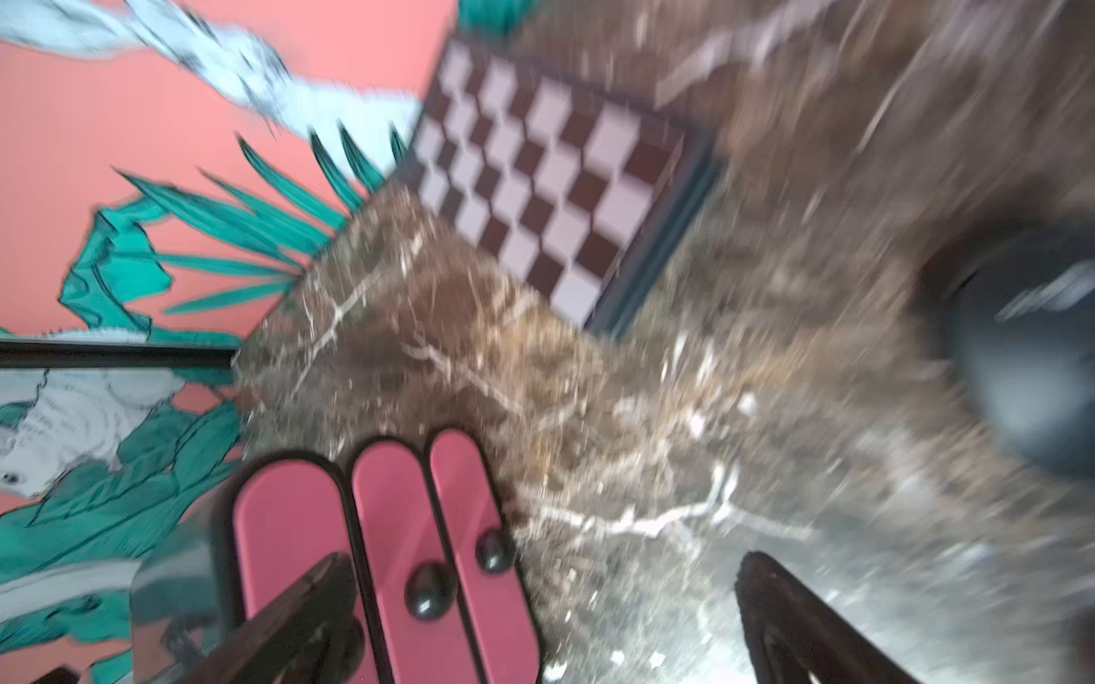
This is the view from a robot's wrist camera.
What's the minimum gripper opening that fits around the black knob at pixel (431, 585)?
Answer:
Approximately 29 mm.
